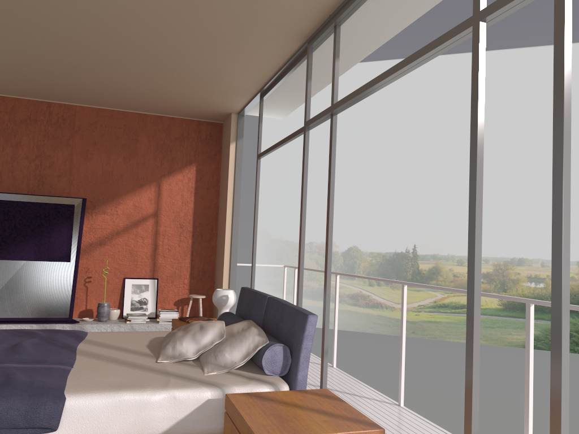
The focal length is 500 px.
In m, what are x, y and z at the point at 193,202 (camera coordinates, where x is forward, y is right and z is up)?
(7.28, -1.39, 0.21)

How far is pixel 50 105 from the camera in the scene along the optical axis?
22.1 feet

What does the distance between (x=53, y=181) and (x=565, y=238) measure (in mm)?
6420

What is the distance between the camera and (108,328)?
6.28 m

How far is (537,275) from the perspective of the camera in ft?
67.7

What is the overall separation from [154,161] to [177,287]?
5.98 feet

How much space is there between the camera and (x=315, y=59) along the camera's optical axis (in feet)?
15.9

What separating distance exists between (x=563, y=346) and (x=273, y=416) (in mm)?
1215

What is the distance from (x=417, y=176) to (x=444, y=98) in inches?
144

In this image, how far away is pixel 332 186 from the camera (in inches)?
152

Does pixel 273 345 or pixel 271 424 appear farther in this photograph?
pixel 273 345

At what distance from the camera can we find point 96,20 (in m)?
4.20

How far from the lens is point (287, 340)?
3104 mm

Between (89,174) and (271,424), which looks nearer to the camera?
(271,424)

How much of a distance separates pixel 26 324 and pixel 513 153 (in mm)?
20241

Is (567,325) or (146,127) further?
(146,127)

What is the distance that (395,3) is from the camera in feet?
12.2

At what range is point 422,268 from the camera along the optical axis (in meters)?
22.3

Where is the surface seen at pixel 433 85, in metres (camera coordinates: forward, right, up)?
(22.68, 6.54, 5.95)

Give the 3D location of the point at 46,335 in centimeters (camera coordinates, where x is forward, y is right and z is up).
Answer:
(368, -179, -87)

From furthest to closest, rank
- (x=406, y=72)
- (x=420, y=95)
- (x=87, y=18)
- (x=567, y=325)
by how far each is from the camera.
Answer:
(x=420, y=95) → (x=87, y=18) → (x=406, y=72) → (x=567, y=325)

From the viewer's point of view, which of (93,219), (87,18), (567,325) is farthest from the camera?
(93,219)

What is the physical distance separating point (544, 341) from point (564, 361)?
69.8 ft
